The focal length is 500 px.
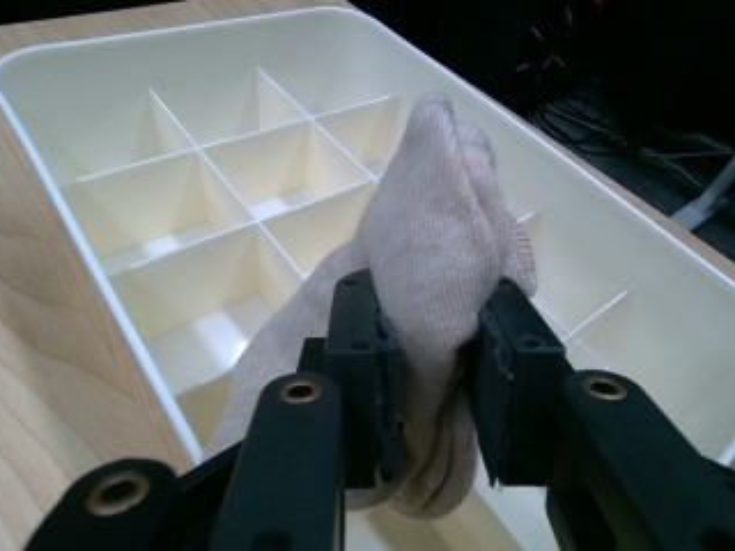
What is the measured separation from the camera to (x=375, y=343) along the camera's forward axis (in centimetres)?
7.5

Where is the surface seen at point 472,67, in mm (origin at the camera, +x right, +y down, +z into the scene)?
(261, -520, 1238)

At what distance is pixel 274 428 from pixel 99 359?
186 millimetres

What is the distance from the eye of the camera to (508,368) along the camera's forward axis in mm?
74

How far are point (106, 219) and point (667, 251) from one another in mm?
245

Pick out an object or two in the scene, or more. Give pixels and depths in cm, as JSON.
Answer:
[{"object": "bunched beige knitted sock", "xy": [439, 260], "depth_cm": 8.5}, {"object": "white divided plastic tray", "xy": [40, 88], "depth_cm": 23.0}]

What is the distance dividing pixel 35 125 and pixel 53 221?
50 mm

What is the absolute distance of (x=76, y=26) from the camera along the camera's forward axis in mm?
391

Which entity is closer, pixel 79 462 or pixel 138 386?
pixel 79 462

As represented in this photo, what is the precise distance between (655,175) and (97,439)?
1.651 meters

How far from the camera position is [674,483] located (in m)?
0.051

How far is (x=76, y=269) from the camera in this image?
9.59 inches

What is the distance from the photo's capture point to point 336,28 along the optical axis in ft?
0.986

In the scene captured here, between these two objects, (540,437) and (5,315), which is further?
(5,315)

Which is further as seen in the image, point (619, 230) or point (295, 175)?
point (295, 175)

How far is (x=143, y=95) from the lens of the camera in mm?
262

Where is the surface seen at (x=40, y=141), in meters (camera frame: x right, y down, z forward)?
(-0.157, -0.065, 0.242)

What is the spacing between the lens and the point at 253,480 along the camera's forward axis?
53 millimetres
